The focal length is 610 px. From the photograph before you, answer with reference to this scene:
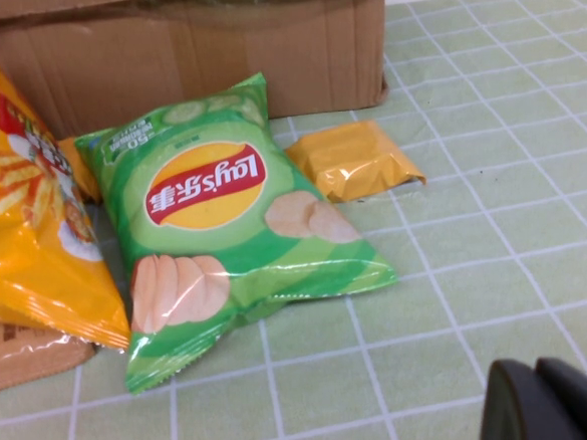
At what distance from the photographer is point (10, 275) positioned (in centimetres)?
27.1

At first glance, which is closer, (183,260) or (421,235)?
(183,260)

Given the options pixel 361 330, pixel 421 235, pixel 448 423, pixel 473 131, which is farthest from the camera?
pixel 473 131

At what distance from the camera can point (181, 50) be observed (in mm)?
430

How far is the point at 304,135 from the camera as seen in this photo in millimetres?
407

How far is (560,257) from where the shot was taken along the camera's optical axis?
34.0cm

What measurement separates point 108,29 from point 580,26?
392mm

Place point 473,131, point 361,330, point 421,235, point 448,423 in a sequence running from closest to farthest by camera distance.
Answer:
point 448,423, point 361,330, point 421,235, point 473,131

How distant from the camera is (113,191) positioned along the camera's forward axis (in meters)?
0.350

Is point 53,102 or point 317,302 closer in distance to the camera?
point 317,302

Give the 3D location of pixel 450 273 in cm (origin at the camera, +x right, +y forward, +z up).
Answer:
(8.6, 33.7, -3.0)

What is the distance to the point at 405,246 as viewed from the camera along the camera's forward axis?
355 mm

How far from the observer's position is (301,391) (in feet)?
0.948

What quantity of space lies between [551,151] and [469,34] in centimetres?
17.7

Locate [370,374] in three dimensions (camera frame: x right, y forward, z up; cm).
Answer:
(3.7, 29.3, -7.5)

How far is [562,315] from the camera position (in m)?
0.310

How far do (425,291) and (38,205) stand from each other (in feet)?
0.653

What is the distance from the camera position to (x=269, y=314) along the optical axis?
0.325m

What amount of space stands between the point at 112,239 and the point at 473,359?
0.223 m

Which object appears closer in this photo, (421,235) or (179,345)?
(179,345)

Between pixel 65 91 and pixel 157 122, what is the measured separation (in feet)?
0.379

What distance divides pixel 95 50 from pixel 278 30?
128 millimetres

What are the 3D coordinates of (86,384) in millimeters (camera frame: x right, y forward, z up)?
(-104, 304, -82)
